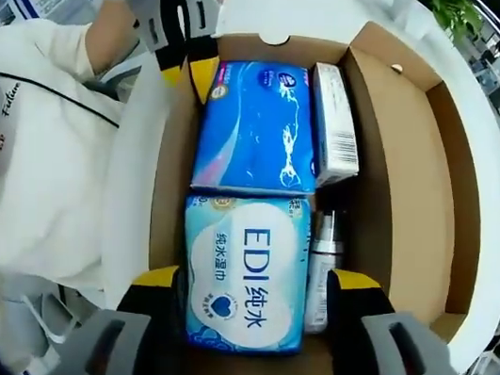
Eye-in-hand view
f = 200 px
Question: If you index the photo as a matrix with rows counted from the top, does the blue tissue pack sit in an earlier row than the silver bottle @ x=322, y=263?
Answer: yes

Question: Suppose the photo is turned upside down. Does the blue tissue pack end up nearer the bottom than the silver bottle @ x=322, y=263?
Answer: yes

